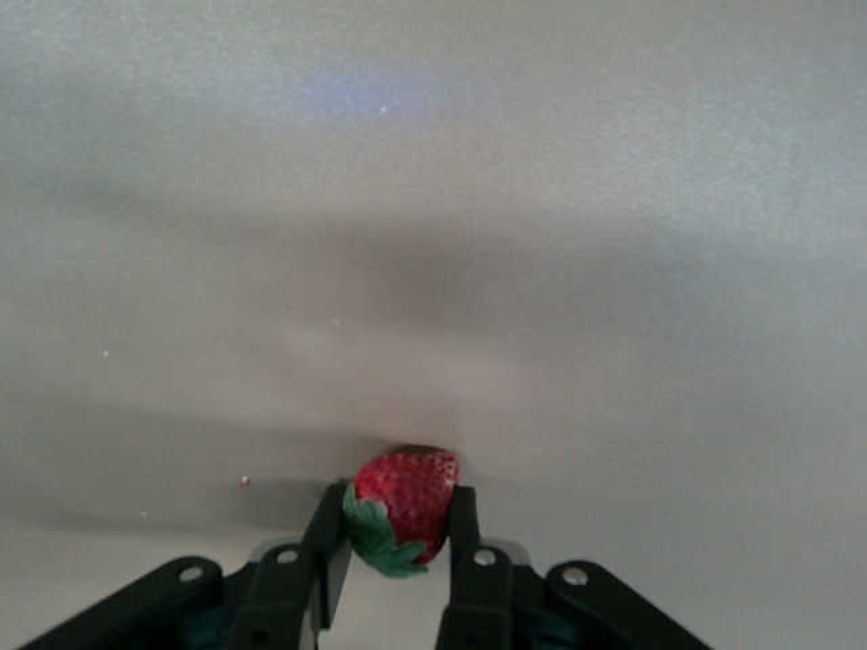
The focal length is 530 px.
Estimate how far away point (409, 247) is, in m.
0.140
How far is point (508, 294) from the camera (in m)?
0.147
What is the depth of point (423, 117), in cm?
13.1
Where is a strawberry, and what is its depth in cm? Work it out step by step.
Location: (398, 494)
Edge pixels: (344, 499), (446, 519)
Size in the image = √((446 − 344)² + (519 − 499)²) = 104 px
Physical size ≈ 2.8 cm
Distance from the camera = focal length × physical size / size in the image = 530 × 2.8 / 104 = 14.3 cm
